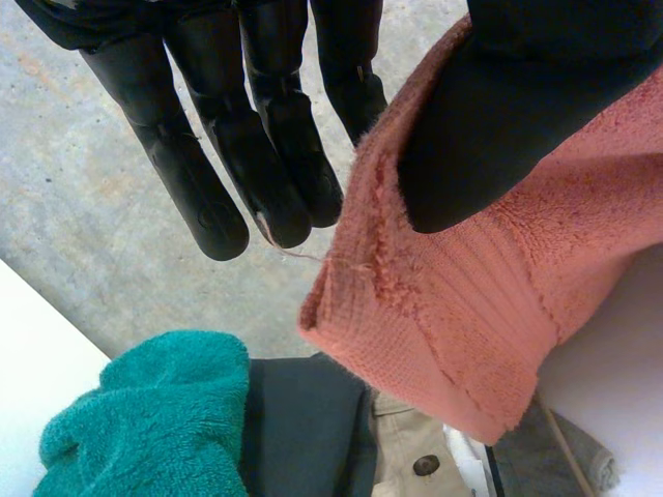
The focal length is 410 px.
Q: Camera distance of pixel (151, 435)?
A: 22.6 cm
Q: 30 cm — is pixel (73, 121) closer than that to the camera?
A: nope
Q: Which object lies further away from the lens, pixel (108, 138) or pixel (234, 442)?
A: pixel (108, 138)
Q: Is it pixel (136, 255) or pixel (397, 451) that's closer to the camera?
A: pixel (397, 451)
Q: Need depth of pixel (191, 436) from the camera.
A: 23.0 cm
Q: What's the length of the vector from pixel (73, 121) to pixel (108, 138)?
A: 5.1 cm
